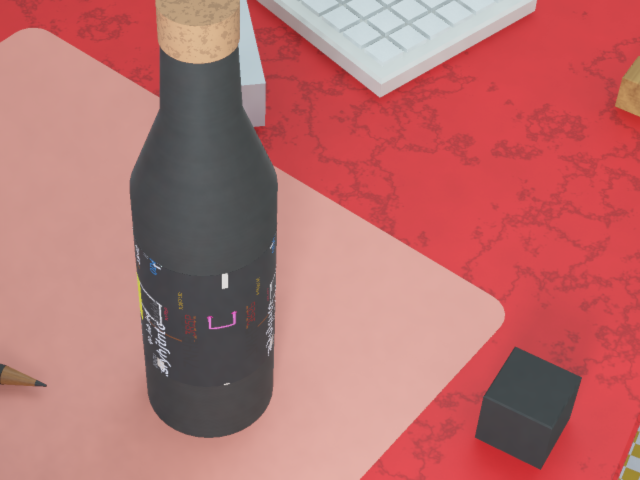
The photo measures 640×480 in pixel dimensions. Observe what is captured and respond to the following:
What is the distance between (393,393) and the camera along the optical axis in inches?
26.33

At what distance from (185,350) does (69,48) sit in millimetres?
294

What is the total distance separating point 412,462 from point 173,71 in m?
0.234

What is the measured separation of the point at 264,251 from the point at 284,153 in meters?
0.211

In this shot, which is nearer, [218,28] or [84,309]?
[218,28]

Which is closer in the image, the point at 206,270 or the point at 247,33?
the point at 206,270

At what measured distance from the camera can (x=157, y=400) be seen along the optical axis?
2.114 feet

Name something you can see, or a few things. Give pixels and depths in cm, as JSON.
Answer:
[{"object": "block", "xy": [527, 407], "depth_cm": 62.5}]

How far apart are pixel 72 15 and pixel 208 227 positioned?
351 millimetres

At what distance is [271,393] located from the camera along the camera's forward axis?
66.2 centimetres

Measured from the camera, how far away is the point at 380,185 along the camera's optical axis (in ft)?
2.504

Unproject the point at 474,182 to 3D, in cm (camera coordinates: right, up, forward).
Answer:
(8.5, 3.2, 76.7)

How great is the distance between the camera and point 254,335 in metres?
0.606

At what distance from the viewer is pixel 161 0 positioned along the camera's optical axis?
496 mm

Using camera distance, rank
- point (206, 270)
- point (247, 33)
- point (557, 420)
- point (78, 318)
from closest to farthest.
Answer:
point (206, 270) → point (557, 420) → point (78, 318) → point (247, 33)

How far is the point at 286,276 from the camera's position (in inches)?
28.19

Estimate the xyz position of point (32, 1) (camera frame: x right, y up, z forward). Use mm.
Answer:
(-177, 146, 858)

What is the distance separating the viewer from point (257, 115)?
78.4cm
